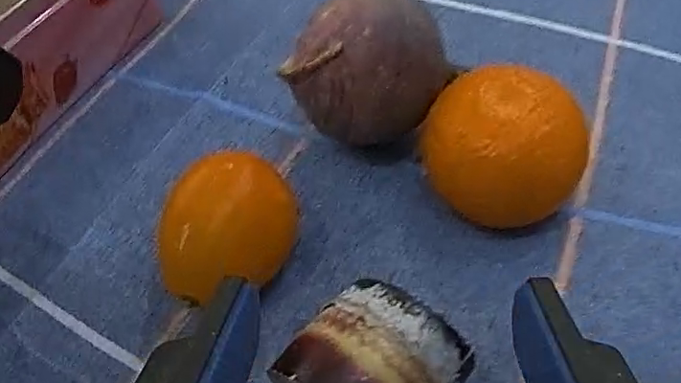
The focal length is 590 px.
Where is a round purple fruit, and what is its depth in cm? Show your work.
Position in the image: (372, 78)
Edges: (321, 133), (416, 0)
Size in the image = √((416 − 321)² + (133 − 0)²) = 163 px
True size ≈ 4.7 cm
Distance = focal length × true size ÷ size in the image = 590 × 4.7 ÷ 163 = 17.0 cm
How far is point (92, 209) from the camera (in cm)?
16.8
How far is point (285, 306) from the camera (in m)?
0.15
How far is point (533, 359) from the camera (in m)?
0.10
